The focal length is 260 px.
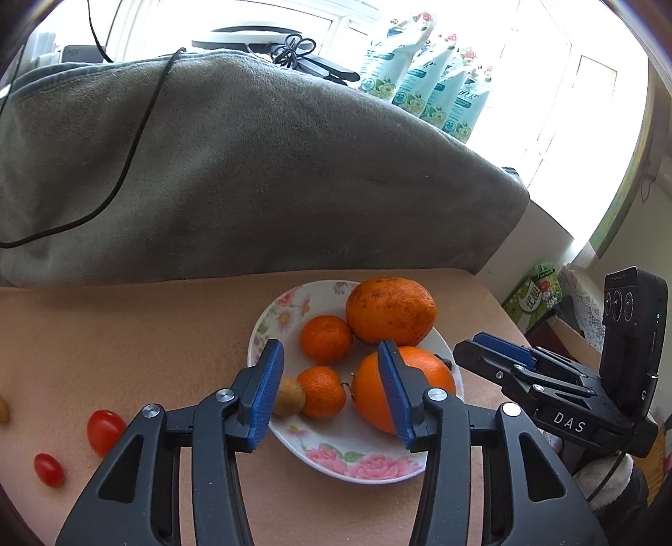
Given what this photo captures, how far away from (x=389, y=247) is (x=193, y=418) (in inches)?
10.29

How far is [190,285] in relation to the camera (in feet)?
0.67

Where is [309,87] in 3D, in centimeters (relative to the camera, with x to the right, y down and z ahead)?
(-1.5, -13.0, 14.0)

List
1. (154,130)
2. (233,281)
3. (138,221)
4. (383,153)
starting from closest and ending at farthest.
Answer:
(154,130), (138,221), (383,153), (233,281)

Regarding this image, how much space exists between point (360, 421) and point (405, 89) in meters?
0.46

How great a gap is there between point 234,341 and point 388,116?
218mm

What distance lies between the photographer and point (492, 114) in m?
1.00

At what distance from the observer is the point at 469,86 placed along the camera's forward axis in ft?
1.12

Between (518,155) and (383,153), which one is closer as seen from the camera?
(383,153)

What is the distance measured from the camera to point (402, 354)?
0.524ft

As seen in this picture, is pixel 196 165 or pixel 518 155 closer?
pixel 196 165

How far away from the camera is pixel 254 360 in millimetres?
157

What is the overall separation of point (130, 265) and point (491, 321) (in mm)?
436

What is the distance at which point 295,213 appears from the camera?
0.648 ft

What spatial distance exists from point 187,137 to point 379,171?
0.496ft

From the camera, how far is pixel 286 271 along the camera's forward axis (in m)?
0.25

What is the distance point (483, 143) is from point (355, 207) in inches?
56.56

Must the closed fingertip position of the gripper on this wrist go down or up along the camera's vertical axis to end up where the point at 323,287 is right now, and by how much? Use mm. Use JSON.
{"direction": "up", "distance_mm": 27}

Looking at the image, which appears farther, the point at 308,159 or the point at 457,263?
the point at 457,263

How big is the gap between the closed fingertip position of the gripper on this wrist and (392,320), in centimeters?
6.0

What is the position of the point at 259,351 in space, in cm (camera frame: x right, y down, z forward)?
(-4.9, 4.9, 16.6)

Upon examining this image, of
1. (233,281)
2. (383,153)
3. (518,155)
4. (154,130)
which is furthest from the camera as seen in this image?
(518,155)

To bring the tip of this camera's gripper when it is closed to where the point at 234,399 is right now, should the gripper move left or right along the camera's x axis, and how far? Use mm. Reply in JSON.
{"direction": "left", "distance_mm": 31}

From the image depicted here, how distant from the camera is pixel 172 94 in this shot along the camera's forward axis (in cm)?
10.6

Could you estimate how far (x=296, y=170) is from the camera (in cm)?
16.8

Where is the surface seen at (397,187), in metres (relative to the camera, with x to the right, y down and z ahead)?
(0.061, -0.085, 0.222)

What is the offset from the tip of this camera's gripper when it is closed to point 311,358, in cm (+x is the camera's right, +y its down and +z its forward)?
(-1.5, 2.5, 5.8)
